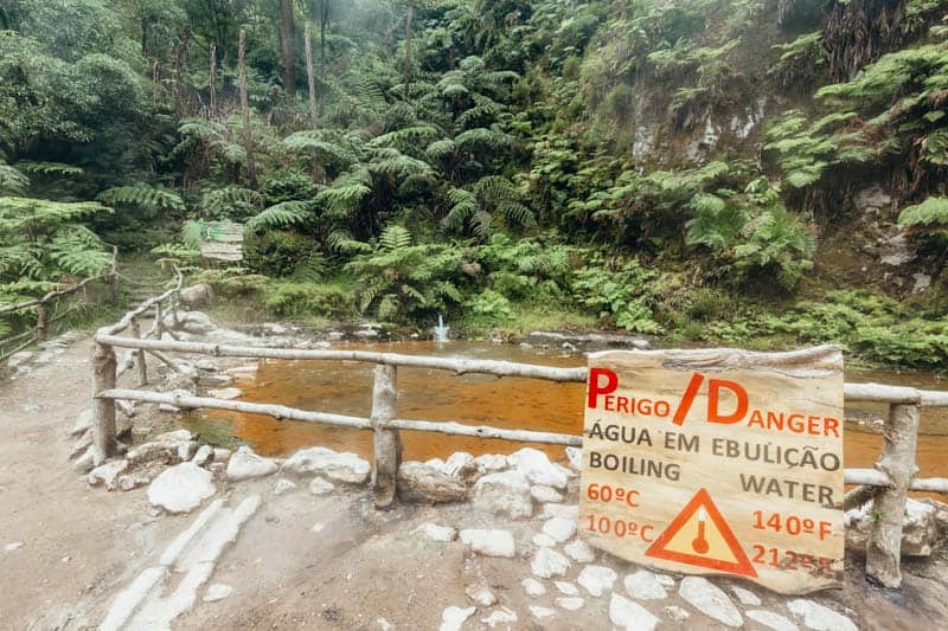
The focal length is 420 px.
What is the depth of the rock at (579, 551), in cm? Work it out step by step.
Opposite edges: (569, 542), (591, 562)
Physical size ≈ 13.8 cm
Size in pixels = √((591 − 569)² + (562 − 542)²) = 30 px
Depth = focal length × physical size ÷ size in pixels = 420 × 13.8 ÷ 30 = 193.2 cm
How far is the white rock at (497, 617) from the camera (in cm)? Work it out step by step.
Opposite edges: (480, 619), (518, 619)
Physical size ≈ 14.2 cm
Size in pixels = 518 − 480 = 38 px
Depth = focal length × physical size ÷ size in pixels = 420 × 14.2 ÷ 38 = 156.9 cm
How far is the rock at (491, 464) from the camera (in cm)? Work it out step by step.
Opposite edges: (477, 464), (507, 461)
Physical size ≈ 20.8 cm
Size in pixels = √((507 − 477)² + (464 − 461)²) = 30 px
Depth = focal length × physical size ÷ size in pixels = 420 × 20.8 ÷ 30 = 291.2 cm
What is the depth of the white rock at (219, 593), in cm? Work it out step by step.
Opposite edges: (202, 597), (232, 590)
Physical size ≈ 12.8 cm
Size in pixels = √((232 − 202)² + (597 − 590)²) = 31 px
Depth = focal length × physical size ÷ size in pixels = 420 × 12.8 ÷ 31 = 173.4 cm
